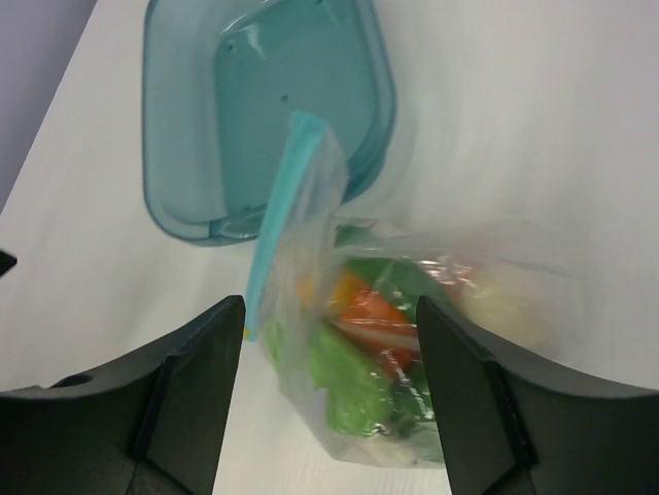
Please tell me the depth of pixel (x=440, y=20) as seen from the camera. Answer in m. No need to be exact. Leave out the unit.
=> 0.41
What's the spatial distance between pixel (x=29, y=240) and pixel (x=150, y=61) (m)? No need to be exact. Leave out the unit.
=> 0.34
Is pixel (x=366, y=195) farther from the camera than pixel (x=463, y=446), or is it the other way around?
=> pixel (x=366, y=195)
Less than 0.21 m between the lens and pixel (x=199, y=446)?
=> Yes
